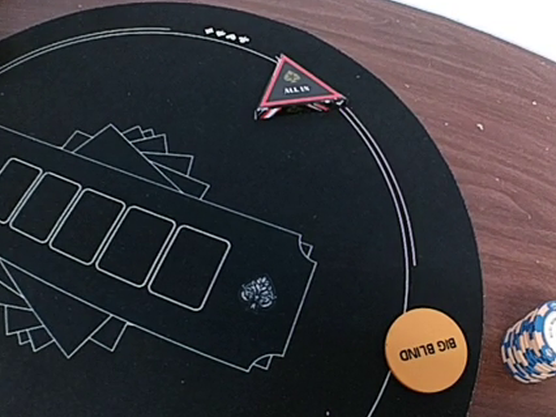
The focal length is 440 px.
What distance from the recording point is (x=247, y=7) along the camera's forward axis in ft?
1.289

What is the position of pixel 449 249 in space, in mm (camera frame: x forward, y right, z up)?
(264, 108, -25)

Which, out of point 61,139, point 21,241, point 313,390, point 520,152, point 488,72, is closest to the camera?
point 313,390

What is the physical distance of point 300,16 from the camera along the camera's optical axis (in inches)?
15.38

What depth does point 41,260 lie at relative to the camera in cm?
23.9

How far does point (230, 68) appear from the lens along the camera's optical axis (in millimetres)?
337

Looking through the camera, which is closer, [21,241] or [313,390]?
[313,390]

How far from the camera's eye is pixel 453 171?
0.991 feet

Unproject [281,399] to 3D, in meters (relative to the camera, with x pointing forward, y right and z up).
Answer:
(0.209, 0.000, -0.096)

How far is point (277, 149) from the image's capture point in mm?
295

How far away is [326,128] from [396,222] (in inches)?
3.37

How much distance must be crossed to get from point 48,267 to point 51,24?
0.257 meters

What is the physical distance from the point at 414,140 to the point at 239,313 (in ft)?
0.586

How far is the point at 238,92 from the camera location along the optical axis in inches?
12.72

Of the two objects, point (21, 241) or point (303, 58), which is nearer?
point (21, 241)

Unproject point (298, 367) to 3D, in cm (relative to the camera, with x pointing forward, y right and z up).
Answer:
(21.9, 0.9, -8.2)

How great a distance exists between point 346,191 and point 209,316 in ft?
0.386

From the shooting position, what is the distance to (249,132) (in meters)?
0.302

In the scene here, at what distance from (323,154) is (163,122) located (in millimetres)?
114

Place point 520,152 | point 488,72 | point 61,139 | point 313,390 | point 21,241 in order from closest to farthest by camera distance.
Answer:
1. point 313,390
2. point 21,241
3. point 61,139
4. point 520,152
5. point 488,72

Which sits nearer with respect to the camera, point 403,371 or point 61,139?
point 403,371

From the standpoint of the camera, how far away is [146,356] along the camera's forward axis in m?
0.216

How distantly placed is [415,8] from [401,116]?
183 mm
